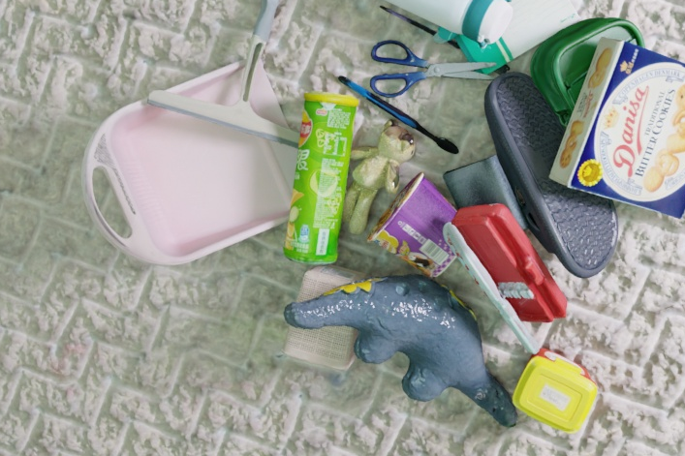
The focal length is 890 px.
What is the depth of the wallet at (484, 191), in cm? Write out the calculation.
Edges: (492, 155), (523, 228)
True size across the view ≈ 10.0 cm
Size in the image = √((523 - 492)² + (228 - 155)²) = 79 px
Distance = focal length · true size / size in the image = 890 · 10.0 / 79 = 112.7 cm
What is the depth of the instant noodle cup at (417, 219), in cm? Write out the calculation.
Edges: (432, 183), (389, 252)
True size across the view ≈ 10.3 cm
Size in the image = √((432 - 389)² + (252 - 183)²) = 81 px
Distance = focal length · true size / size in the image = 890 · 10.3 / 81 = 113.2 cm
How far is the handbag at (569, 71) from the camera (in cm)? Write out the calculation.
Edges: (631, 22), (549, 105)
True size across the view ≈ 14.3 cm
Size in the image = √((631 - 549)² + (105 - 22)²) = 117 px
Distance = focal length · true size / size in the image = 890 · 14.3 / 117 = 108.8 cm
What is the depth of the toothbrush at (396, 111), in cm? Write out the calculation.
Edges: (337, 76), (458, 152)
True size across the view ≈ 18.8 cm
Size in the image = √((458 - 337)² + (152 - 76)²) = 143 px
Distance = focal length · true size / size in the image = 890 · 18.8 / 143 = 117.0 cm
